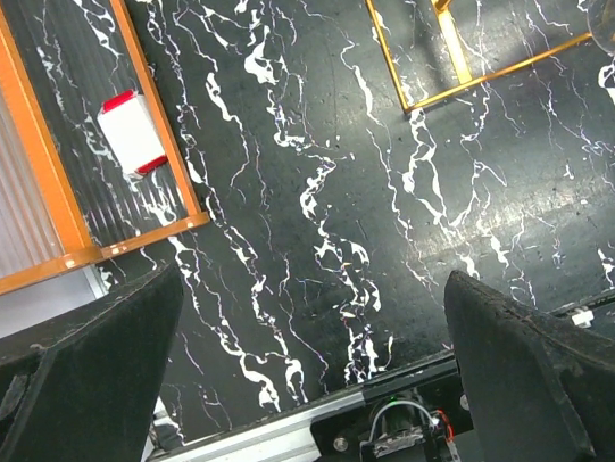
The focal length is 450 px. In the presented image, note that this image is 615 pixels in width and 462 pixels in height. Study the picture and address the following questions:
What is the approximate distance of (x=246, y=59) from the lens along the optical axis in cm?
45.2

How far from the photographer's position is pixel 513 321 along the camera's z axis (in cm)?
9.7

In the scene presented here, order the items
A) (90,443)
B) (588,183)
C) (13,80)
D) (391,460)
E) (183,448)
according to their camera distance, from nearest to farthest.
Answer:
(90,443)
(13,80)
(391,460)
(588,183)
(183,448)

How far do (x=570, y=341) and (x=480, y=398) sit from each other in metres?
0.039

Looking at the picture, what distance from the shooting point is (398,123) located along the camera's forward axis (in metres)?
0.448

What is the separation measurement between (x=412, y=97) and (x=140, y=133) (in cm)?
27.7

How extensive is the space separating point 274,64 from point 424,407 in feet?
1.288

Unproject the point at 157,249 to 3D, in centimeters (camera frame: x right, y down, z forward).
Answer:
(-16.4, 2.0, 49.2)

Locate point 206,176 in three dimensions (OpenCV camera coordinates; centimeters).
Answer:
(-10.7, -5.7, 47.5)

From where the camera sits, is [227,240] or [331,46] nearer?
[331,46]

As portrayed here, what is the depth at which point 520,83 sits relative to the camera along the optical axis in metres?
0.431

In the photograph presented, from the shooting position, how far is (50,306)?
1.566 ft

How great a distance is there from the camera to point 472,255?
1.512 feet

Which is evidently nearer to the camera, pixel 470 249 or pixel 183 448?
pixel 470 249

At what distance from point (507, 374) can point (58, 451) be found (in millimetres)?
92

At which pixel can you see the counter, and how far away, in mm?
[335,173], 461 mm

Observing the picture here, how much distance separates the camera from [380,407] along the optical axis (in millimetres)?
478

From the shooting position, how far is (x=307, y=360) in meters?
0.495
